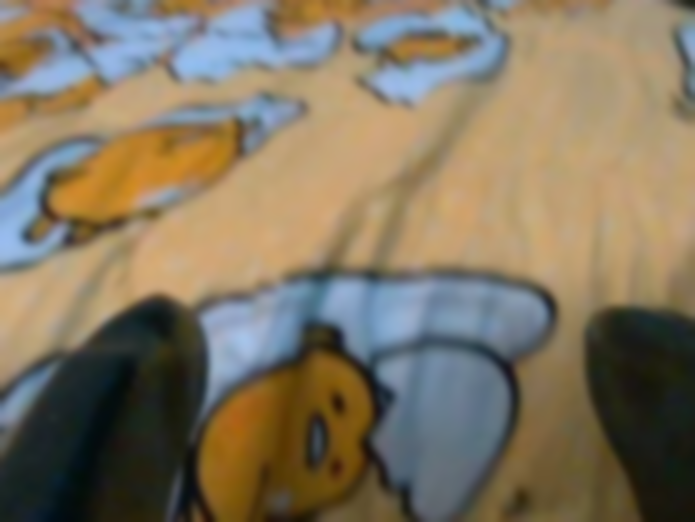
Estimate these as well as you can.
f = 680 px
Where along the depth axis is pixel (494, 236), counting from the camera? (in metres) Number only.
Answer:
0.370
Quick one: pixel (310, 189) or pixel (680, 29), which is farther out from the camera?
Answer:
pixel (680, 29)
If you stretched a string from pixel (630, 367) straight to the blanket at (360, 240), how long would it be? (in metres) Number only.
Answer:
0.281
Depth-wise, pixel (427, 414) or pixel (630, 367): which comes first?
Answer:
pixel (630, 367)
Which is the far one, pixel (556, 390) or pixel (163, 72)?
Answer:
pixel (163, 72)
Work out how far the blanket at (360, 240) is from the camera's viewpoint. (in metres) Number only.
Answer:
0.371
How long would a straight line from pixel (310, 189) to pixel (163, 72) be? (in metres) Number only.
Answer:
0.297
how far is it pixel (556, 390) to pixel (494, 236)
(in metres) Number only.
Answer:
0.088
